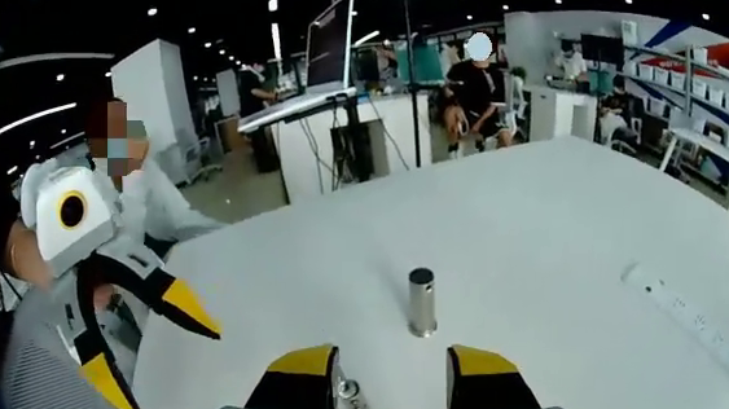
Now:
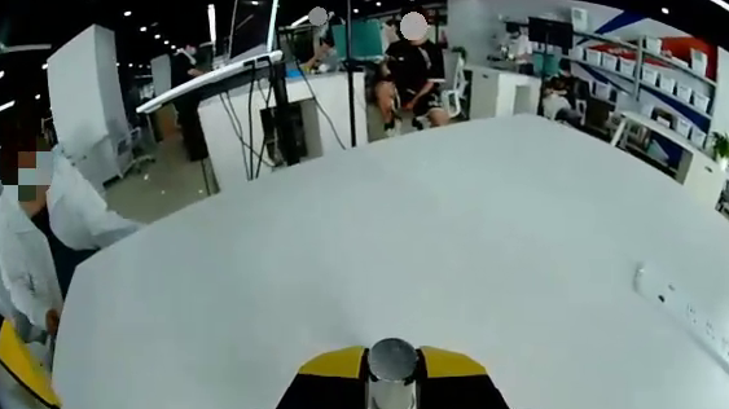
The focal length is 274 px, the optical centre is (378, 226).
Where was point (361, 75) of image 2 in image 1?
[425, 97]
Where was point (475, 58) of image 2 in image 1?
[534, 78]
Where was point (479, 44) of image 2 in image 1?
[537, 63]
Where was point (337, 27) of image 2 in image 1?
[399, 50]
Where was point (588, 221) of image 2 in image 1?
[596, 230]
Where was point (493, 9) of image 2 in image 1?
[548, 26]
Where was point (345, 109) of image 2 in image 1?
[409, 131]
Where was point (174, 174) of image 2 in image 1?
[241, 183]
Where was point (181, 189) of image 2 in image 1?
[248, 198]
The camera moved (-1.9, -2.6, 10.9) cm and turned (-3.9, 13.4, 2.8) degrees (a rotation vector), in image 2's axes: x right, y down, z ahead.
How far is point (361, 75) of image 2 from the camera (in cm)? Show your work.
Same point in image 1: (425, 97)
Lens distortion: too large to triangulate
Estimated depth: about 175.3 cm
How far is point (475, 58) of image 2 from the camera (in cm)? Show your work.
Same point in image 1: (534, 78)
Lens distortion: too large to triangulate
Estimated depth: about 434.6 cm
